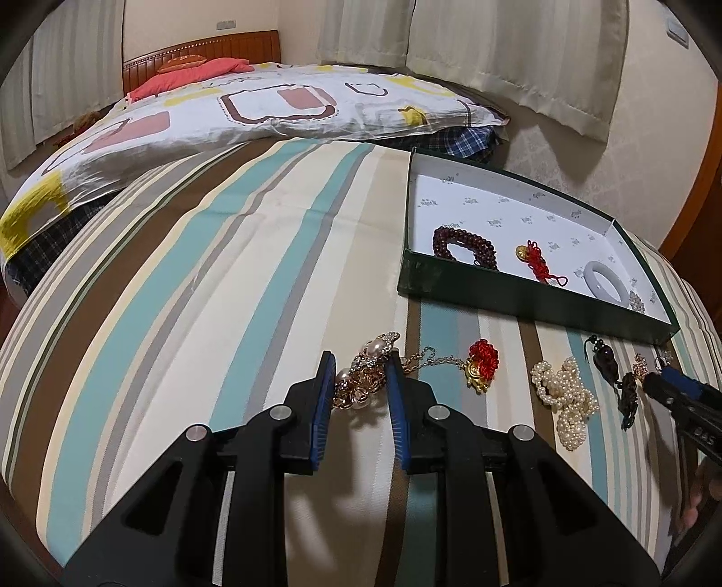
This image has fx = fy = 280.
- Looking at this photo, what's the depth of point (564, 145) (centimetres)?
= 65.9
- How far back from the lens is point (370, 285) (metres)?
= 0.187
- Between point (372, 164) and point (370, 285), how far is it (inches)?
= 8.4
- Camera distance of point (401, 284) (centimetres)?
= 17.7
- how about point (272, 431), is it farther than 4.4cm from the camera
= yep
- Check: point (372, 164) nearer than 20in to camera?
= yep
